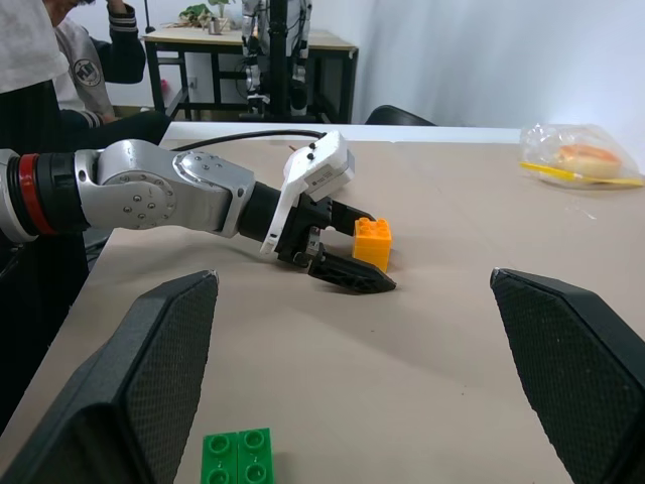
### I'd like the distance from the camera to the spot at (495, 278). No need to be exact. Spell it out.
ten centimetres

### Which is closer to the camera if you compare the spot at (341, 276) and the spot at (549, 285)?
the spot at (549, 285)

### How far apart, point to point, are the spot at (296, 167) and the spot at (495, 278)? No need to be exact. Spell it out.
twenty-two centimetres

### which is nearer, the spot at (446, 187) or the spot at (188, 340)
the spot at (188, 340)

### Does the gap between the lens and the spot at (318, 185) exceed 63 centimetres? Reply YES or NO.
NO

